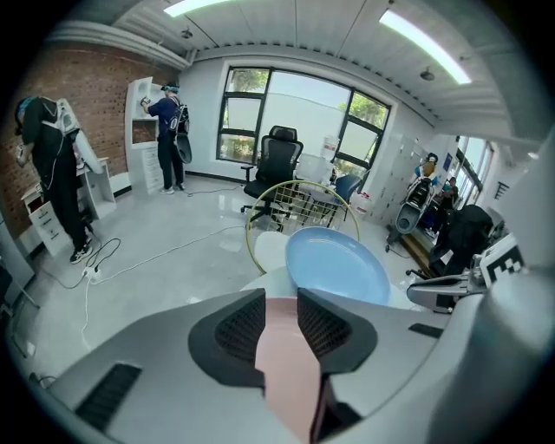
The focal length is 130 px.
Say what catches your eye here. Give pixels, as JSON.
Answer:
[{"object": "person", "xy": [166, 132]}]

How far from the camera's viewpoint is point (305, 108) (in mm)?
2073

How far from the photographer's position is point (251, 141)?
8.272 feet

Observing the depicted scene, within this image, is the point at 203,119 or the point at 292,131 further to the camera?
the point at 203,119

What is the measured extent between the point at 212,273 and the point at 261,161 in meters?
1.336

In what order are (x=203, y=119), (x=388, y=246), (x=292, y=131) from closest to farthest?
1. (x=292, y=131)
2. (x=388, y=246)
3. (x=203, y=119)

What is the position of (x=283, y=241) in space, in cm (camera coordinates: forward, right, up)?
(65.9, 1.9, -8.7)

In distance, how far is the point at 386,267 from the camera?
132.9cm

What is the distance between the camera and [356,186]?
138.8 cm

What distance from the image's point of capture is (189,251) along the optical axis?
98.3cm

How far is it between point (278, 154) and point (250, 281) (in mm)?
1402

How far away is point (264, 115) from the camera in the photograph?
2215mm

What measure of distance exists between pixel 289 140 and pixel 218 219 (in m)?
1.252

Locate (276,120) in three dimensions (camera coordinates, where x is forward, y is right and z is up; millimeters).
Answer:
(2252, -64, 2099)

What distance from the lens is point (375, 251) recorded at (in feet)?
5.111

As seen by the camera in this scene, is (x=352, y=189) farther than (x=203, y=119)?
No

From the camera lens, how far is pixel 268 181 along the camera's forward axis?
5.268ft

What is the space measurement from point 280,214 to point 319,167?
3.528 feet
